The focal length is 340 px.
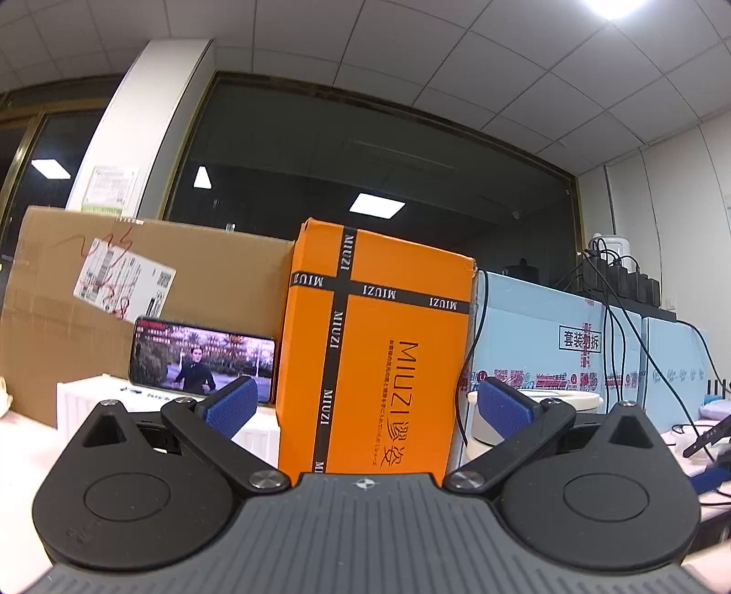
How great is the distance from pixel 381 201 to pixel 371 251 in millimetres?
3219

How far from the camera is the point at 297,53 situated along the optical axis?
6.071 feet

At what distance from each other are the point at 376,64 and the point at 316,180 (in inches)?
56.59

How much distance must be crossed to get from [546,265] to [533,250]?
0.895 feet

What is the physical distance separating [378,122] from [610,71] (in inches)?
72.48

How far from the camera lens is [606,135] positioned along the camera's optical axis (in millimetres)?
2084

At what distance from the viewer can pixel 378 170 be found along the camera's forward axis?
10.277 ft

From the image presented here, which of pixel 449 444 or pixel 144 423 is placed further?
pixel 449 444

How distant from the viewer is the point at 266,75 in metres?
2.077

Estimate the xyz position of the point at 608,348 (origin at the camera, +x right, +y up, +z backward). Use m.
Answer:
(0.446, -0.091, -0.513)

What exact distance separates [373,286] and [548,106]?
8.440 ft

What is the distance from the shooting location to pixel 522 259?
338.6cm

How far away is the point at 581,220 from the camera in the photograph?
277.6 centimetres

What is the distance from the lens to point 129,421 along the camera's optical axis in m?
0.073

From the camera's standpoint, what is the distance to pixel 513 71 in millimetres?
1763

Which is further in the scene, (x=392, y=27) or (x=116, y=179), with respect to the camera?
(x=392, y=27)

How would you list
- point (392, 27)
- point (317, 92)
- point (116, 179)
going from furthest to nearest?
point (317, 92), point (392, 27), point (116, 179)

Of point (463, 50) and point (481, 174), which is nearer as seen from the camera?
point (463, 50)

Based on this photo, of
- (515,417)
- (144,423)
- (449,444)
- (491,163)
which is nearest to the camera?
(144,423)

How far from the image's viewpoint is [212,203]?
277.9cm

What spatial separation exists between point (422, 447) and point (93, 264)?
0.465m

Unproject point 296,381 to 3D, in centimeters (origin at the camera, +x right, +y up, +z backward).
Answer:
(-7.0, -8.2, -33.0)

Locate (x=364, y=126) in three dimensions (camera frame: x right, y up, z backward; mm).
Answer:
(-15, 1410, -2549)
